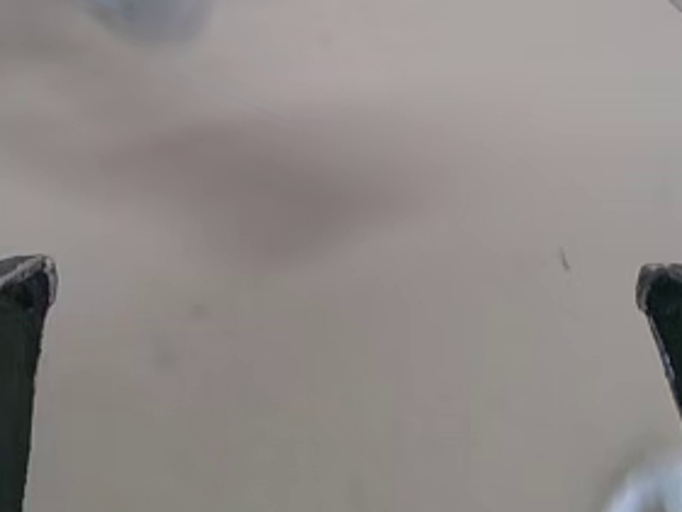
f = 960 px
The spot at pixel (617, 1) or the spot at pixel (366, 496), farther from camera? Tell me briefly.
The spot at pixel (617, 1) is farther.
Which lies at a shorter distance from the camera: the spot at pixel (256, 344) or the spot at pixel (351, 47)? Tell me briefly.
The spot at pixel (256, 344).
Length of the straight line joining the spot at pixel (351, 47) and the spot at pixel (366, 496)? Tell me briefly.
136 mm or so.
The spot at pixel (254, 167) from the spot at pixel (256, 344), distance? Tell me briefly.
Close to 53 mm.
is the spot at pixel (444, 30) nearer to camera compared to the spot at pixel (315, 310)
no
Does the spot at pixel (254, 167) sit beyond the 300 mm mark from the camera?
no
